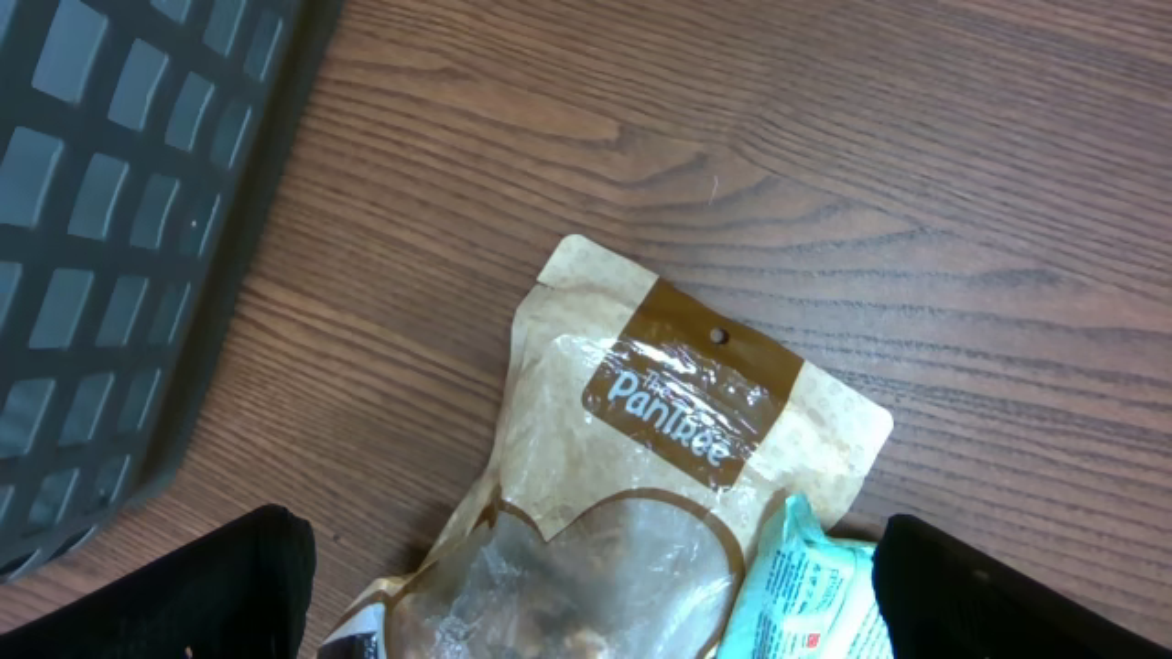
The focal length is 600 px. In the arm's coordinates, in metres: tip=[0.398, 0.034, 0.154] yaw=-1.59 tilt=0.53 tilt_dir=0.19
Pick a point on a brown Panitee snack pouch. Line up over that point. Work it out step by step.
Brown Panitee snack pouch: at (672, 423)
Where the gripper would land: (626, 438)
Gap right in the picture ≈ 0.018 m
Gap up in the picture ≈ 0.006 m
Picture right, in the arm's axes = (cos(yaw), sin(yaw)) = (cos(-1.59), sin(-1.59)) = (-0.019, -1.000)
Picture up, in the arm's axes = (-sin(yaw), cos(yaw)) = (1.000, -0.019)
Move = gap right × picture right + gap up × picture up = 0.018 × (-0.019, -1.000) + 0.006 × (1.000, -0.019) = (0.006, -0.018) m
Goal = tip + move = (0.398, 0.034) + (0.006, -0.018) = (0.404, 0.016) m
Distance to move = √(0.006² + (-0.018)²) = 0.019 m
Lined up to begin with (within 0.02 m)? 0.019 < 0.02, so yes
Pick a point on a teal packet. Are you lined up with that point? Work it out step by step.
Teal packet: at (808, 615)
Where the gripper would land: (626, 438)
Gap right in the picture ≈ 0.067 m
Gap up in the picture ≈ -0.061 m
Picture right, in the arm's axes = (cos(yaw), sin(yaw)) = (cos(-1.59), sin(-1.59)) = (-0.019, -1.000)
Picture up, in the arm's axes = (-sin(yaw), cos(yaw)) = (1.000, -0.019)
Move = gap right × picture right + gap up × picture up = 0.067 × (-0.019, -1.000) + (-0.061) × (1.000, -0.019) = (-0.062, -0.066) m
Goal = tip + move = (0.398, 0.034) + (-0.062, -0.066) = (0.336, -0.032) m
Distance to move = √((-0.062)² + (-0.066)²) = 0.091 m
Lined up (within 0.02 m)? 0.091 ≥ 0.02, so no
